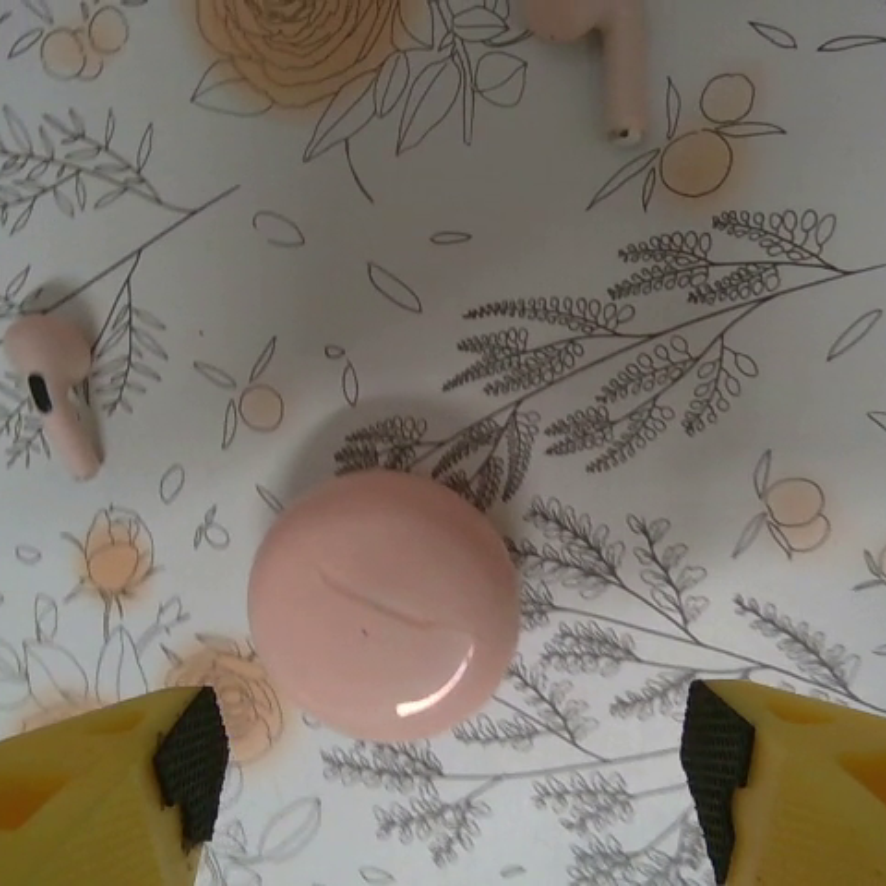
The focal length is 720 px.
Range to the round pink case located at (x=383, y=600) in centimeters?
~11.9 cm
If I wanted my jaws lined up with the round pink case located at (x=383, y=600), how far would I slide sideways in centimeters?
Left 1.1 cm
